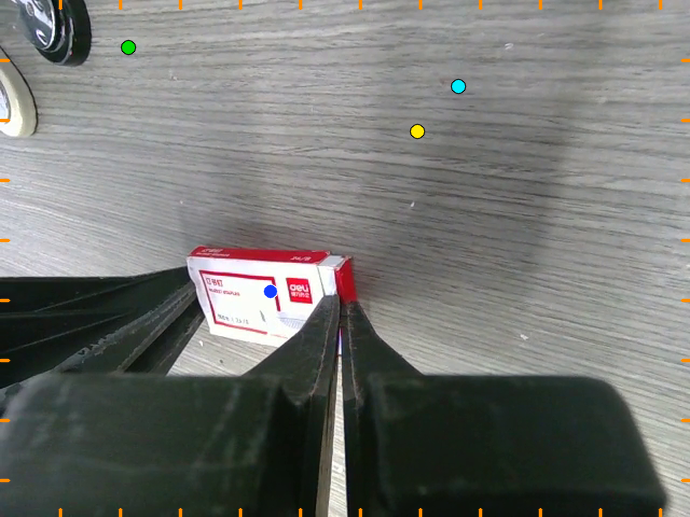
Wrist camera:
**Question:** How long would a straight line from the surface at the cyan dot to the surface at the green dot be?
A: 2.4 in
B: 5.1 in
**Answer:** B

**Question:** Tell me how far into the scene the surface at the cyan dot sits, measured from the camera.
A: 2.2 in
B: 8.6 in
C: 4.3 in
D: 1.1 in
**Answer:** C

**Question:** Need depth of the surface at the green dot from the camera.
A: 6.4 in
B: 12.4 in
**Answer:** A

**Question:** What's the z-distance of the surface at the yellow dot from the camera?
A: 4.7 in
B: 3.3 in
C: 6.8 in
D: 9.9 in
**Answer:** A

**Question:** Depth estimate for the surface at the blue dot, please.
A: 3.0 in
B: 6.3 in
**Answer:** B

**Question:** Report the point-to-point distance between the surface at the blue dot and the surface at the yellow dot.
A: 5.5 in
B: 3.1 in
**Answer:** B

